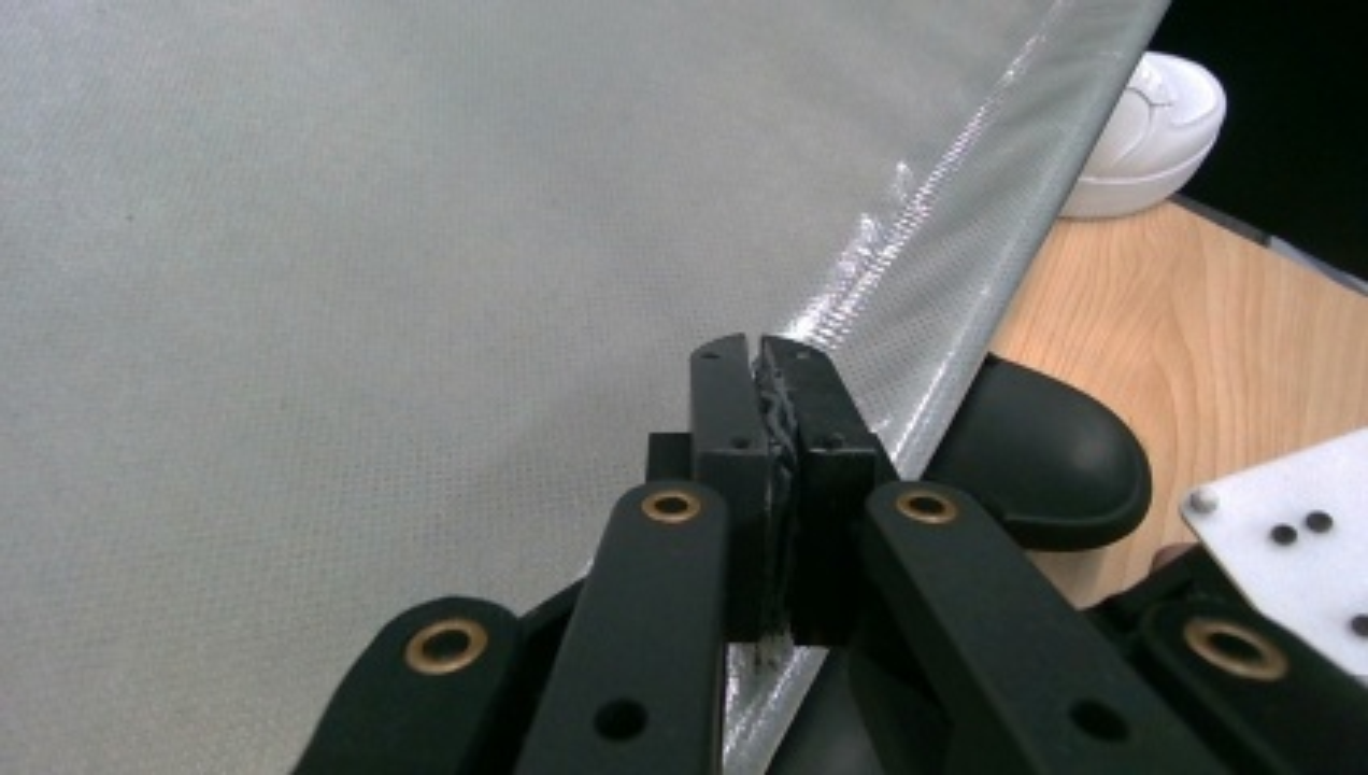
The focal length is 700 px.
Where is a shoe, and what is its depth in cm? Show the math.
Pixel: (1156, 140)
Edge pixels: (1117, 214), (1196, 66)
Apparent span = √((1196 − 1117)² + (214 − 66)²) = 168 px
Actual span ≈ 10.7 cm
Distance = focal length × actual span / apparent span = 700 × 10.7 / 168 = 44.6 cm
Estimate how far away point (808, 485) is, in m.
0.083
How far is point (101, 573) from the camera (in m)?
0.126
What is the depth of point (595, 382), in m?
0.172
